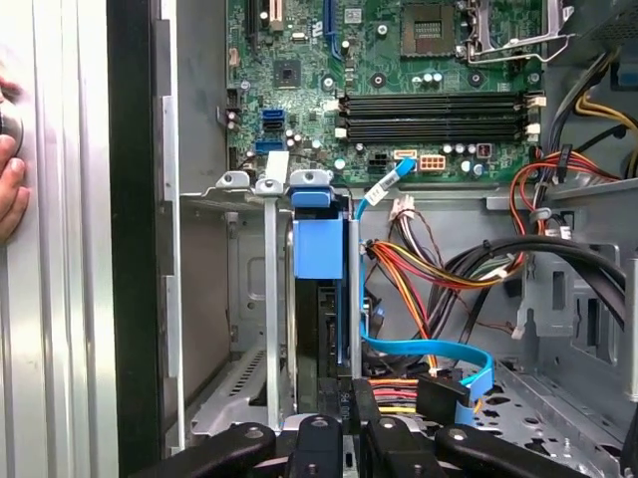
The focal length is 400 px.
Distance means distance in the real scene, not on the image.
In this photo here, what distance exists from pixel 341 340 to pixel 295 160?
173 millimetres

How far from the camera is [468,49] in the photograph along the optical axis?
0.299 m

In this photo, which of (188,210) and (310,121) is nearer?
(188,210)

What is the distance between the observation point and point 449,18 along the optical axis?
0.301 m

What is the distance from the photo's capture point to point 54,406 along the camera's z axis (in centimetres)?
35.1

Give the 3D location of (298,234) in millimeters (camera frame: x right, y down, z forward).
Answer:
(-9, -4, 172)

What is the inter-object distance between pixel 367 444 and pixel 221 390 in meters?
0.149

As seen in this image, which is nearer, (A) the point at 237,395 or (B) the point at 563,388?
(A) the point at 237,395

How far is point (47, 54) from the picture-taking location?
13.41 inches

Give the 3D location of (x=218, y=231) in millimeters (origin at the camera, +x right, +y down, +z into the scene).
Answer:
(-78, -10, 306)

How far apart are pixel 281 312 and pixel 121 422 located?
0.082 metres

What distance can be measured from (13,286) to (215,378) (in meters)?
0.232

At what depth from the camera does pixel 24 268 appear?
0.348 metres

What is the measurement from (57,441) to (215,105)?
33.0 cm

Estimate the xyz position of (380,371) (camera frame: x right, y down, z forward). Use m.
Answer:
(0.042, 0.088, 0.272)

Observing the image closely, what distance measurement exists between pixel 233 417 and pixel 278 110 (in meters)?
0.220

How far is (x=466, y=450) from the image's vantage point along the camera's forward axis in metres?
0.098

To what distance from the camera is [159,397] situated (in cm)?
16.6

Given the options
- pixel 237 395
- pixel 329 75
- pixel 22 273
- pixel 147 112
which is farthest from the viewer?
pixel 22 273

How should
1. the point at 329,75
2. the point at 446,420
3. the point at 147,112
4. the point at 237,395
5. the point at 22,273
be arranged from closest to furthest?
the point at 446,420
the point at 147,112
the point at 237,395
the point at 329,75
the point at 22,273

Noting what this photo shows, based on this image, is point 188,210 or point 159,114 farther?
point 188,210

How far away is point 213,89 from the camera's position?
0.948 feet

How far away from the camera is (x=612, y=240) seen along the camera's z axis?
223mm
